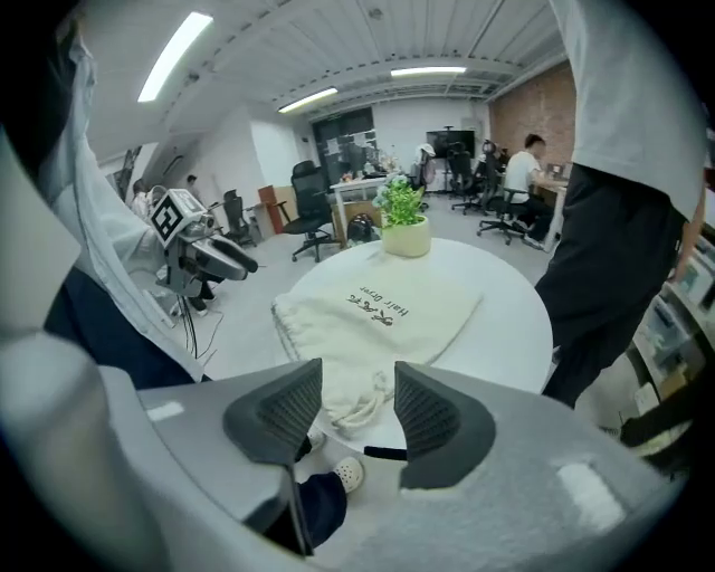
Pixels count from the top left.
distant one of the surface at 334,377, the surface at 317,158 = the surface at 317,158
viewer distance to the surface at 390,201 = 0.41 m
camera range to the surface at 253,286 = 1.78 m
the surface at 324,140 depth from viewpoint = 4.10 m
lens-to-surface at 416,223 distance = 0.37 m
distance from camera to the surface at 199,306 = 1.43 m
